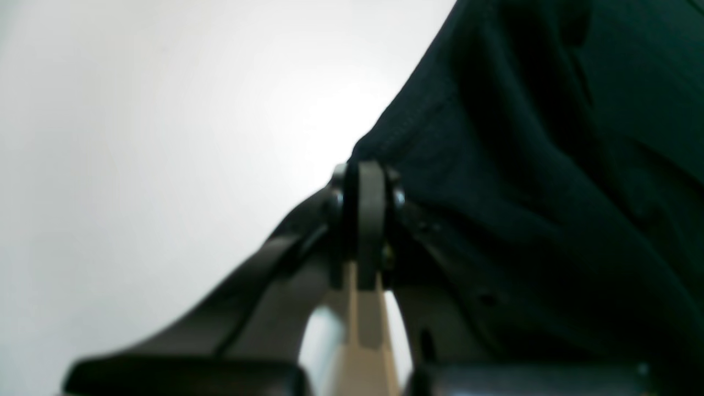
Prompt: Give me the depth of point (429, 186).
(1) 26 centimeters (2) 8 centimeters (3) 15 centimeters
Response: 3

Prompt: Tell me which of point (15, 110) and point (25, 380) sits nearer to the lens.
(1) point (25, 380) (2) point (15, 110)
Response: 1

Prompt: What's the distance to the T-shirt located at (549, 193) from the camera position?
(1) 30 centimeters (2) 8 centimeters (3) 59 centimeters (4) 16 centimeters
Response: 4

Prompt: What depth would a depth sensor at the camera report for point (518, 201)?
(1) 15 centimeters (2) 56 centimeters (3) 29 centimeters
Response: 1

